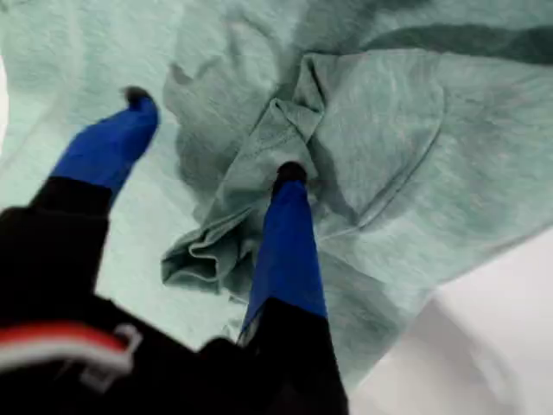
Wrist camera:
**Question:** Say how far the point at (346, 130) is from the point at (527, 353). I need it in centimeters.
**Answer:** 12.8 centimeters.

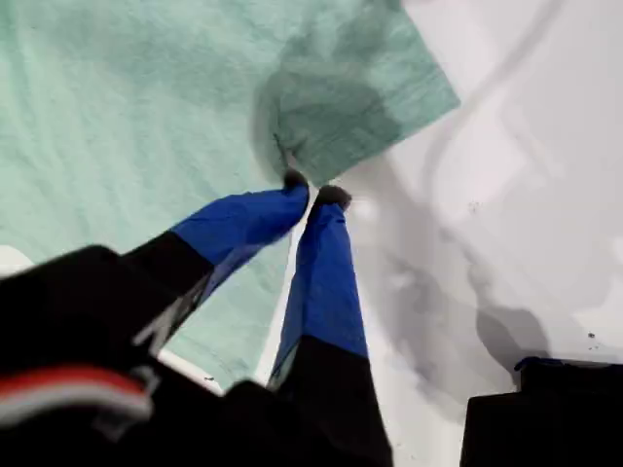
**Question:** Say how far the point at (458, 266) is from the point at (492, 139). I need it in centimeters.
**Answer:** 6.9 centimeters.

